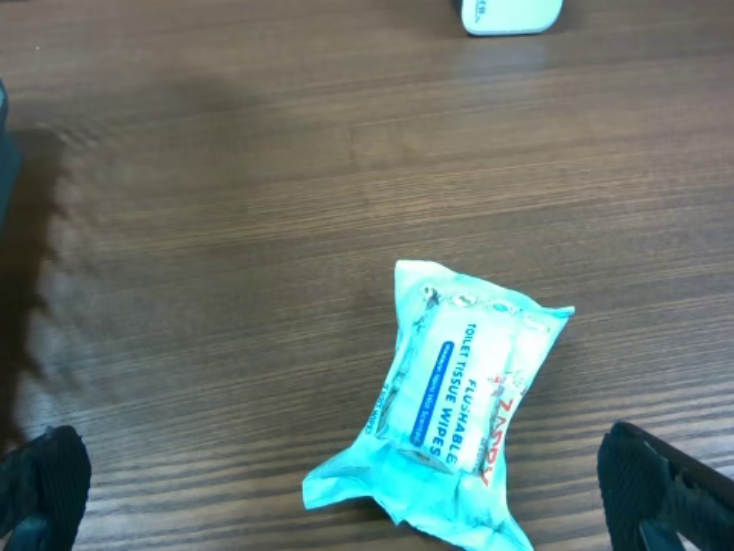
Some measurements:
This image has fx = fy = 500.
Operator: Looking at this photo, what's the depth of the spot at (563, 216)? [cm] Just the number.
Robot: 30.6
Operator: What's the z-distance of the spot at (306, 156) from the camera? [cm] Just the number.
Robot: 33.9
Operator: how far is it the spot at (563, 216) to the spot at (23, 426)
[cm] Just the number.
Robot: 30.7
Operator: how far away is the spot at (306, 156) from the spot at (529, 120)
[cm] Just the number.
Robot: 16.7
Operator: Is it the spot at (441, 372) or the spot at (63, 394) that's farther from the camera?
Robot: spot at (63, 394)
Operator: Depth estimate for the spot at (529, 120), please. [cm] Just the number.
Robot: 36.8
